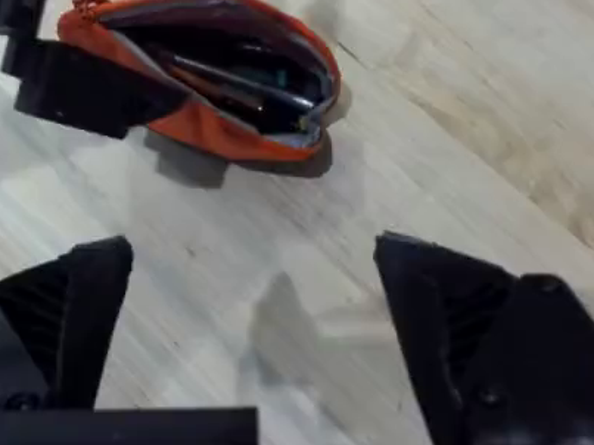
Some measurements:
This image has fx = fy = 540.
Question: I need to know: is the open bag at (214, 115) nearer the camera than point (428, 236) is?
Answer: Yes

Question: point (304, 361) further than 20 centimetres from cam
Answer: Yes

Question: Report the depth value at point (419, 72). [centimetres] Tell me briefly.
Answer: The camera sees point (419, 72) at a depth of 43.6 centimetres.

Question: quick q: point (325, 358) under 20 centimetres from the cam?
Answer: No

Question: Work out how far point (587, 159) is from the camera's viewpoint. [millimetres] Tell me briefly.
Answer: The estimated depth of point (587, 159) from the camera is 418 millimetres.

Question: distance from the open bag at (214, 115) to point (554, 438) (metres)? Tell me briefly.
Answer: A string stretched from the open bag at (214, 115) to point (554, 438) would measure 0.304 metres.

